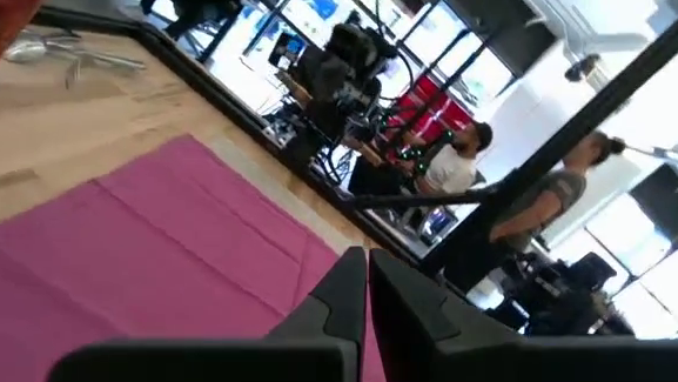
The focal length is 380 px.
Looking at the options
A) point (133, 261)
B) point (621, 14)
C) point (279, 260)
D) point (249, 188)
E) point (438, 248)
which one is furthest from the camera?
point (621, 14)

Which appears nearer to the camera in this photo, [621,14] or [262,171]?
[262,171]

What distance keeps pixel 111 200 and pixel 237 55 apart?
3641 mm

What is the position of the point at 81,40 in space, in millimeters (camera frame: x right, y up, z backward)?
(-380, 222, -560)

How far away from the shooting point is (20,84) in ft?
1.21

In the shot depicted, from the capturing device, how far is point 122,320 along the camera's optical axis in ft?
0.82

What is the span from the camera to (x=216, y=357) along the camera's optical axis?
34 mm

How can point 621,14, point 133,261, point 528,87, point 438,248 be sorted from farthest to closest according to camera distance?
point 528,87
point 621,14
point 438,248
point 133,261

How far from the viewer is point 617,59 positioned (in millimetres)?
3383

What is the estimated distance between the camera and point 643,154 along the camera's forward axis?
341.4cm

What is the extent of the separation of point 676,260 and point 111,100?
464.6 centimetres

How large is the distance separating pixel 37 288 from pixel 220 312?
13.8 cm

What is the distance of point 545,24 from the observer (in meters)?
3.63

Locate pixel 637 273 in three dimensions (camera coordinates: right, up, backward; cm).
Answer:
(287.3, -79.3, -361.5)

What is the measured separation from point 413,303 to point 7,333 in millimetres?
233

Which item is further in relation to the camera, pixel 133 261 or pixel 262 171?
pixel 262 171

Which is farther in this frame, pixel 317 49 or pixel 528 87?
pixel 528 87

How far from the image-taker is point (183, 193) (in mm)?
434

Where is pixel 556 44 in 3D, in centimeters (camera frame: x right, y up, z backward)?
(207.2, 140.0, -364.2)

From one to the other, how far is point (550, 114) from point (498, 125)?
467 mm

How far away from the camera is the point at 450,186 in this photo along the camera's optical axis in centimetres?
225.2

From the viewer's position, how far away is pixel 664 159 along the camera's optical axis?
3302mm

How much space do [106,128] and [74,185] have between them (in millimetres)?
126
